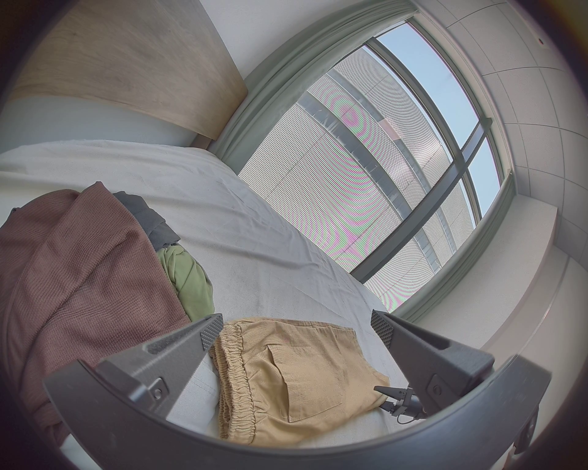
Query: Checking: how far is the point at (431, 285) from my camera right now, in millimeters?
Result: 1330 mm
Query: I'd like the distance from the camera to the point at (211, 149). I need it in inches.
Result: 35.2 in
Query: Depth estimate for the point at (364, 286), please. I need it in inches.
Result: 52.5 in
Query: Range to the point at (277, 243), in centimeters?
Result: 63.2 cm
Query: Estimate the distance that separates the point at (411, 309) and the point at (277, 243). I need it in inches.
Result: 68.2 in
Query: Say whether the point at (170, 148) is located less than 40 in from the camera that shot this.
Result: yes
